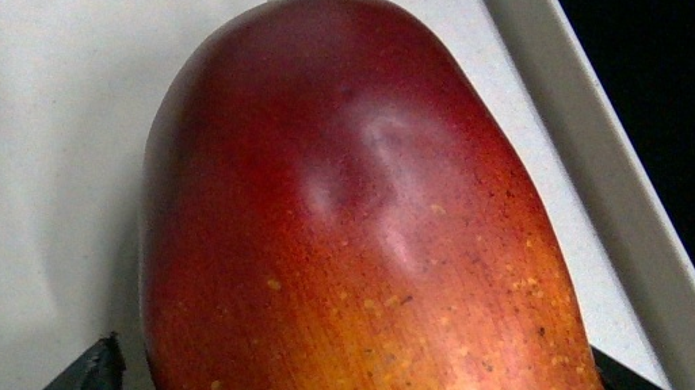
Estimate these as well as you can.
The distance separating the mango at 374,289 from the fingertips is 38 millimeters.
